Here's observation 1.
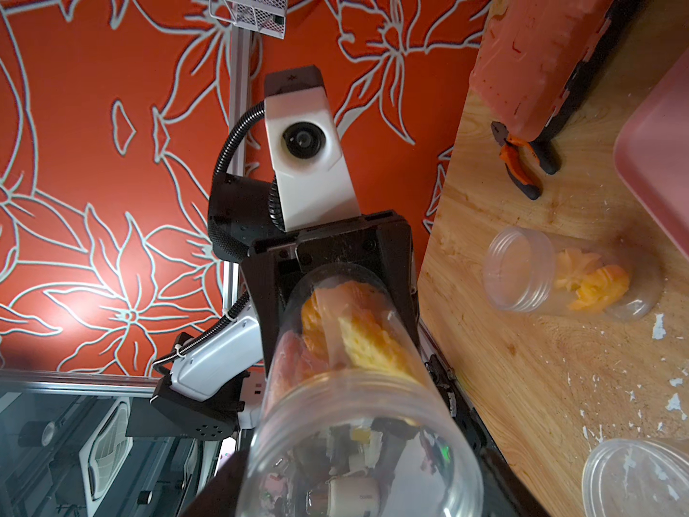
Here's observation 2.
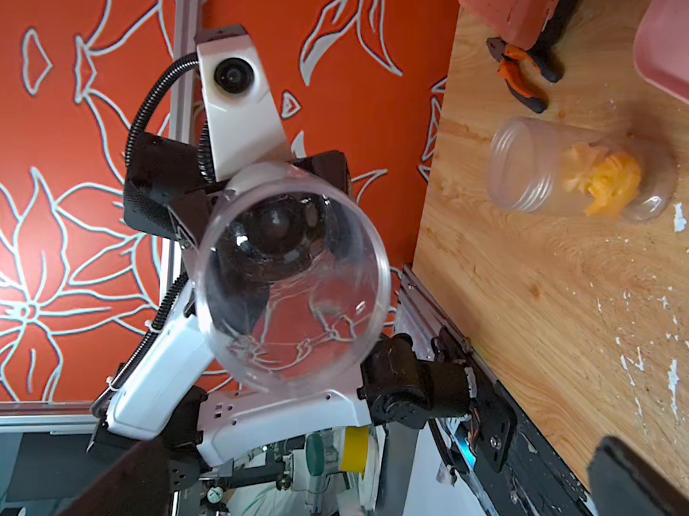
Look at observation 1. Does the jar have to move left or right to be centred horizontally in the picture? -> Left
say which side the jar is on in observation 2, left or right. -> Right
